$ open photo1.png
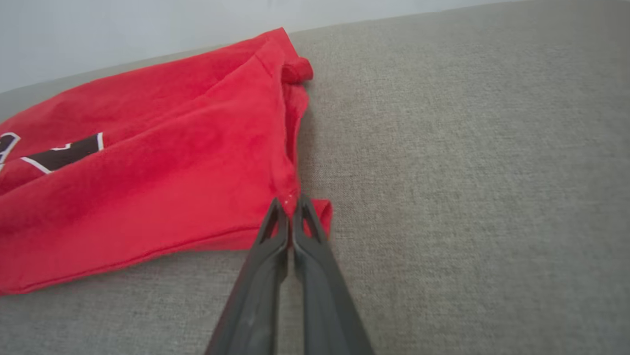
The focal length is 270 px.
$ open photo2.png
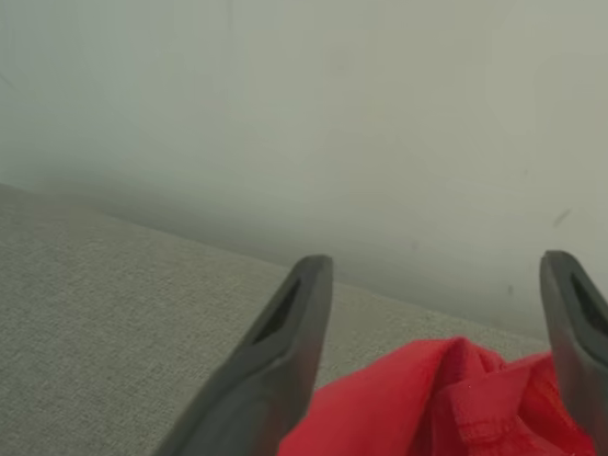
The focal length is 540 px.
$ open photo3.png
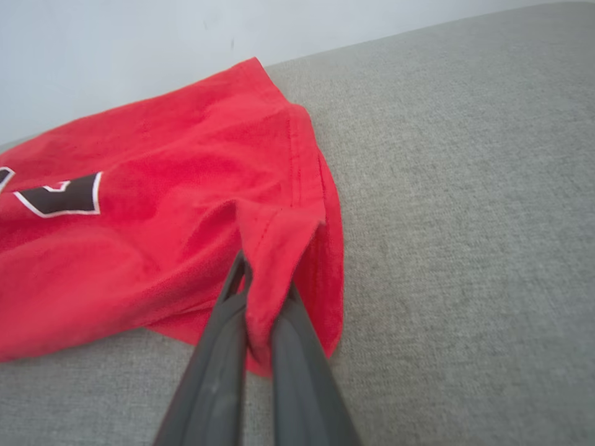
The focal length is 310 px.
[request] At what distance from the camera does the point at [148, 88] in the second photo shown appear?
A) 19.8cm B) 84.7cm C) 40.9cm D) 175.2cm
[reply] C
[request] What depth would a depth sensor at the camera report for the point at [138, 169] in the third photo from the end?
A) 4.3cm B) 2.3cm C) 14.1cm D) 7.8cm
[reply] C
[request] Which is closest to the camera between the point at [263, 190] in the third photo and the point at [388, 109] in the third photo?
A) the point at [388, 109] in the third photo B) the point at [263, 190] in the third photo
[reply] B
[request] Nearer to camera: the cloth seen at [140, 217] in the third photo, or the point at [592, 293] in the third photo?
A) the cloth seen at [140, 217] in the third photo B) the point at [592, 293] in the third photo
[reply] B
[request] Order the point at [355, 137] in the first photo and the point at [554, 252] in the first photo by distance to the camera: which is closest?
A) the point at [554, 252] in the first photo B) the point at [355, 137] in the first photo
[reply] A
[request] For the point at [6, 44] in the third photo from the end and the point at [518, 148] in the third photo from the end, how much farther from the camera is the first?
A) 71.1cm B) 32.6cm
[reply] B
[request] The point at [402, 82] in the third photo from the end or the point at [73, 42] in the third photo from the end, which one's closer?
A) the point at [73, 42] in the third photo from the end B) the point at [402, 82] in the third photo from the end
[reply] B
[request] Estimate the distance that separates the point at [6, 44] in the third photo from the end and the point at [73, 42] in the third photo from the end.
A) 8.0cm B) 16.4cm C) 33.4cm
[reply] B
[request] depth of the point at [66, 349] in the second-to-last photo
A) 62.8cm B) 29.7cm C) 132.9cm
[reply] B
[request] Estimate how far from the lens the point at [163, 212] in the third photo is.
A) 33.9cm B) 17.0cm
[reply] B
